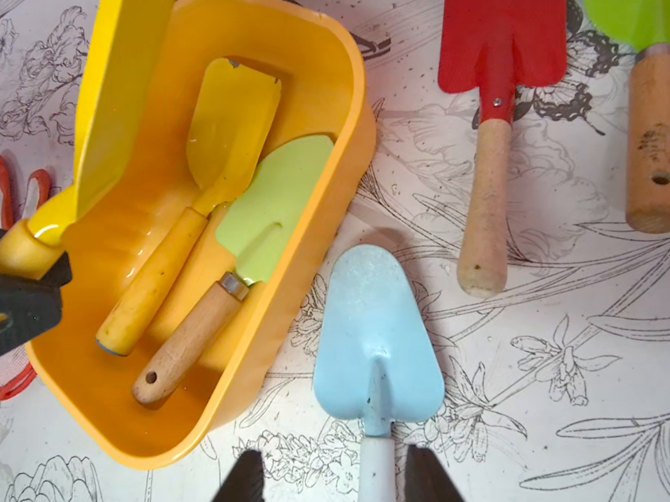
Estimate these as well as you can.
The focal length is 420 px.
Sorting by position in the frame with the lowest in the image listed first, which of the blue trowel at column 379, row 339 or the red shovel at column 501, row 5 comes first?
the blue trowel
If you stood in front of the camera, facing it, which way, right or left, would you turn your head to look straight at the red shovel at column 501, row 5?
left
